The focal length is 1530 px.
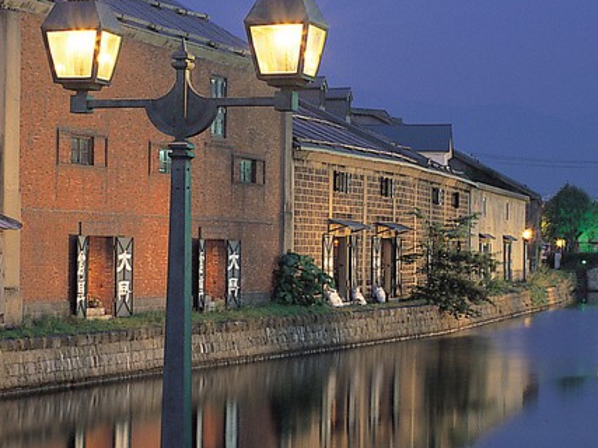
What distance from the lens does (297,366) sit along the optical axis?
38.7m

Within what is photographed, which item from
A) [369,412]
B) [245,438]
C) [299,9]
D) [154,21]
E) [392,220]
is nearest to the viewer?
[299,9]

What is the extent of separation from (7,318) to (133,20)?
9734 millimetres

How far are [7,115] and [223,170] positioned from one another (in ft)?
42.3

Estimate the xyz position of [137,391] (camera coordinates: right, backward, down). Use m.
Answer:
(-3.28, -30.89, 3.40)

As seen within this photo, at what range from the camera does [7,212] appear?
3329 centimetres

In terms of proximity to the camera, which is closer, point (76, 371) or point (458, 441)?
point (458, 441)

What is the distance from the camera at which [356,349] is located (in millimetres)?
45666

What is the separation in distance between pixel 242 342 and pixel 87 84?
30207 millimetres

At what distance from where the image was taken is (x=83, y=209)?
1447 inches

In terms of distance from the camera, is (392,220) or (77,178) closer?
(77,178)

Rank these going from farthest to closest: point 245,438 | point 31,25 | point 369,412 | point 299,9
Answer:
point 31,25 > point 369,412 > point 245,438 > point 299,9

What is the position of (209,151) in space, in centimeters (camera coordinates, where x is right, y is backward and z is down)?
(-262, -4454, -210)

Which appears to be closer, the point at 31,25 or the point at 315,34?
the point at 315,34

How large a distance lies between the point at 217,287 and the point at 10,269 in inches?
500

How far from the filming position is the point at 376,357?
140 ft

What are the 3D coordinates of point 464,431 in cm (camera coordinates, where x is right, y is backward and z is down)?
(288, -2690, 364)

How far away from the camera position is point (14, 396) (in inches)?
1125

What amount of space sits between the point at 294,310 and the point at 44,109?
45.0 feet

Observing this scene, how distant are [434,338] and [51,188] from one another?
794 inches

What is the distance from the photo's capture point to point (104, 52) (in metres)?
8.92

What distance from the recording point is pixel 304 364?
3928cm

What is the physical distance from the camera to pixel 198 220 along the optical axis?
4320 cm
